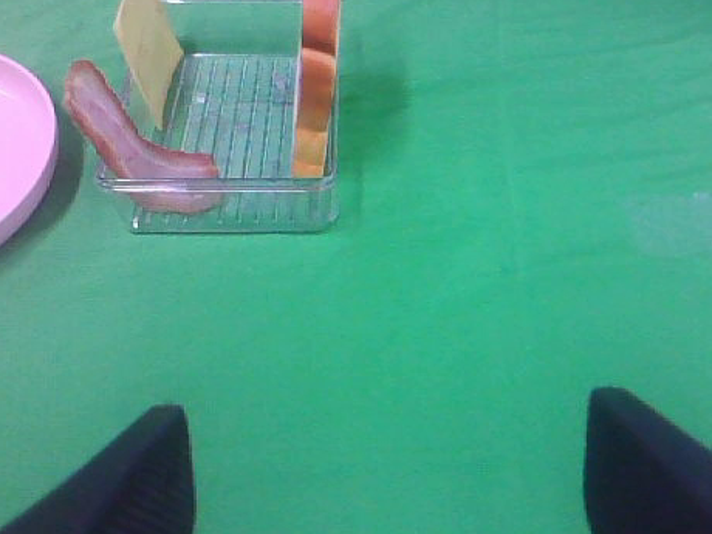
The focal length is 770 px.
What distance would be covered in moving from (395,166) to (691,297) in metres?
0.20

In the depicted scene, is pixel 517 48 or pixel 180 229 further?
pixel 517 48

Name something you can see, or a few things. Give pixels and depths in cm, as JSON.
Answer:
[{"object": "slice", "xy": [319, 45], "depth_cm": 40.7}]

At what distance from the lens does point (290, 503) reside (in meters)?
0.36

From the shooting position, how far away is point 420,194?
48.5 cm

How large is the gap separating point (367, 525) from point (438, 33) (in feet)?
1.25

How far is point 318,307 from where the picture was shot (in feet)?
1.42

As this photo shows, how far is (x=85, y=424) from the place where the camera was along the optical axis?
39.2 cm

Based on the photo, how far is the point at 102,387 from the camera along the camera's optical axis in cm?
40.4

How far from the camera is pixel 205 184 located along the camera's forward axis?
0.45 metres

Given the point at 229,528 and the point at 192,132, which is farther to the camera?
the point at 192,132

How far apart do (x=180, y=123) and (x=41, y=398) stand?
0.21 meters

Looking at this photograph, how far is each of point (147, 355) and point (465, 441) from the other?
17.2cm

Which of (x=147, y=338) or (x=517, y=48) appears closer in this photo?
(x=147, y=338)

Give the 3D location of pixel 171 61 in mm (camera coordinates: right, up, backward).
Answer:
(-131, 147, -553)

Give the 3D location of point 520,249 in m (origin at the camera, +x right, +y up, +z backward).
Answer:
(0.098, 0.010, -0.456)

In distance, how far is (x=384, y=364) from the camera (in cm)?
40.9

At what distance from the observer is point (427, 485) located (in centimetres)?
36.9
